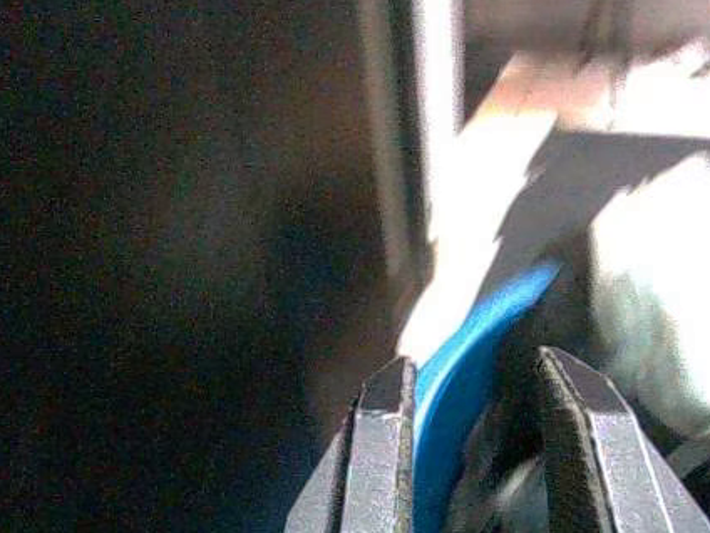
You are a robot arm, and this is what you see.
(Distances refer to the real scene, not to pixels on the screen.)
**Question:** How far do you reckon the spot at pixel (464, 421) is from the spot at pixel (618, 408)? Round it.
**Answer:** Around 21 cm.

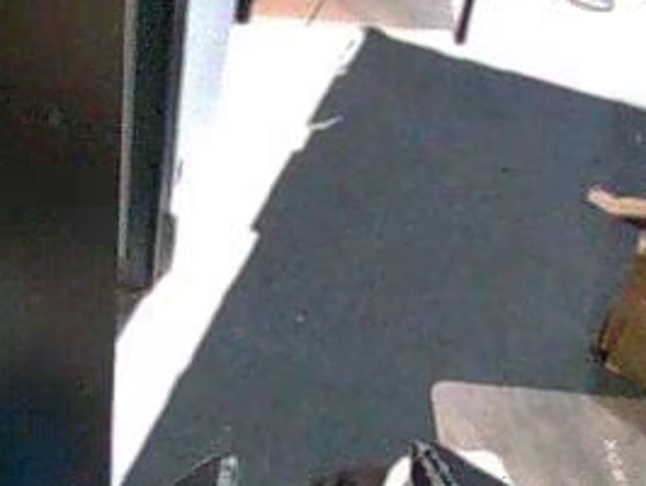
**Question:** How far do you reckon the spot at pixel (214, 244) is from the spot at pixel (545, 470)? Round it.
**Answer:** Around 51 cm.

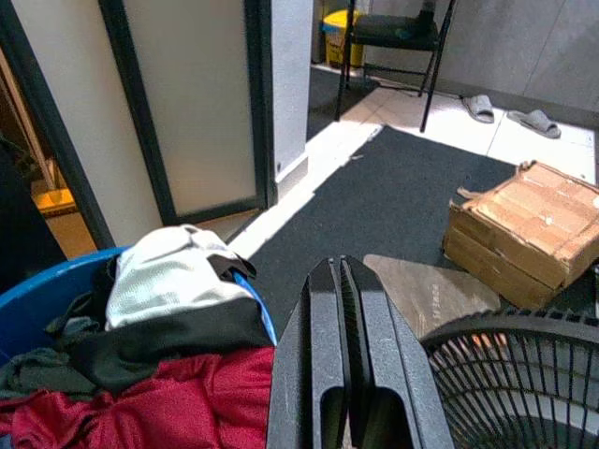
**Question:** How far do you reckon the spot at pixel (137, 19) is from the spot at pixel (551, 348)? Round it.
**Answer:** Around 92 cm.

